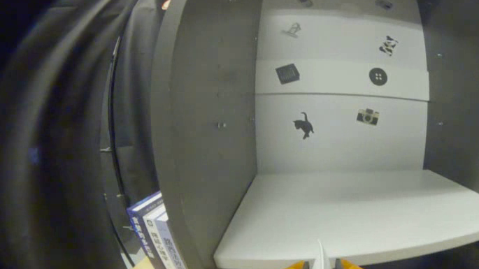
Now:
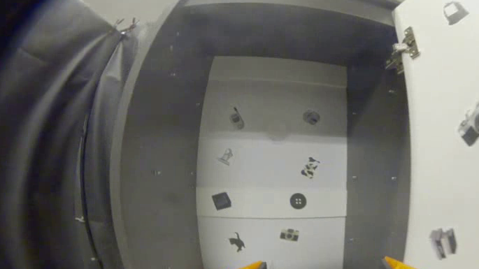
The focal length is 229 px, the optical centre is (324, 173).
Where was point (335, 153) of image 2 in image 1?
[412, 36]
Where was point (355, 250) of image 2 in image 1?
[447, 134]
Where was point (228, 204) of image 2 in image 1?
[295, 77]
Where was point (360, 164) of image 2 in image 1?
[445, 44]
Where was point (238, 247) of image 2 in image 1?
[304, 133]
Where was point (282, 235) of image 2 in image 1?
[360, 116]
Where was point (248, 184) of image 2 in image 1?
[320, 57]
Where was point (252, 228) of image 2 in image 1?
[323, 107]
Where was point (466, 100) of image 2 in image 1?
out of view
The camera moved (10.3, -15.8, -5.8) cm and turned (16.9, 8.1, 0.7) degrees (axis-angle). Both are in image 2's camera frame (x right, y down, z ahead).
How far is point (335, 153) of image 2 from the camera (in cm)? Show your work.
In image 1: (412, 36)
Lens distortion: too large to triangulate
Estimated depth ≈ 57.2 cm
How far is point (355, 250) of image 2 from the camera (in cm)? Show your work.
In image 1: (447, 134)
Lens distortion: too large to triangulate
Estimated depth ≈ 48.6 cm
